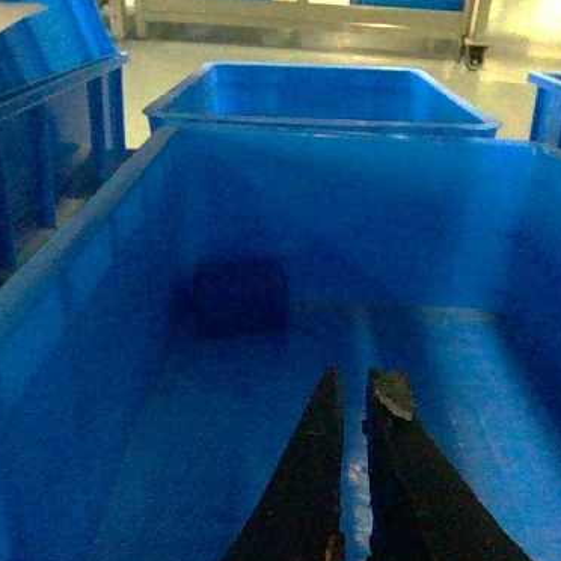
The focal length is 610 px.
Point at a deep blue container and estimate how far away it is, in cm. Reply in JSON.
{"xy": [358, 100], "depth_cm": 92.7}
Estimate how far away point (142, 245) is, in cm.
38.0
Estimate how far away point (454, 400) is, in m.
0.440
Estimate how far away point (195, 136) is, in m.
0.493
